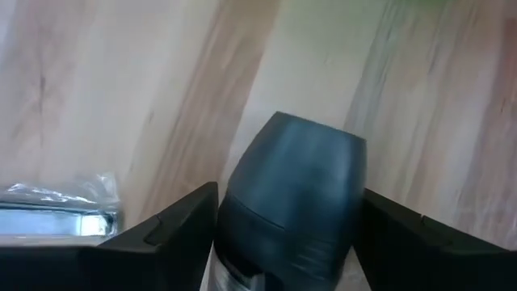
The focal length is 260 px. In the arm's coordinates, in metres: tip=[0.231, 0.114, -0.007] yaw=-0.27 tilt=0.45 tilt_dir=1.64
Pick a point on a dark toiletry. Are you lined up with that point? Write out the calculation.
Dark toiletry: at (292, 201)
Going straight down, the gripper lands at: (284, 193)
Error right in the picture ~ 0.005 m
Error up in the picture ~ 0.000 m
Picture right, in the arm's axes = (cos(yaw), sin(yaw)) = (cos(-0.27), sin(-0.27)) = (0.964, -0.267)
Picture up, in the arm's axes = (-sin(yaw), cos(yaw)) = (0.267, 0.964)
Move = error right * picture right + error up * picture up = 0.005 * (0.964, -0.267) + 0.000 * (0.267, 0.964) = (0.005, -0.001) m
New position = tip + move = (0.231, 0.114) + (0.005, -0.001) = (0.236, 0.113) m
Distance to move = sqrt(0.005**2 + (-0.001)**2) = 0.005 m
Lined up (within 0.02 m)? 0.005 < 0.02, so yes
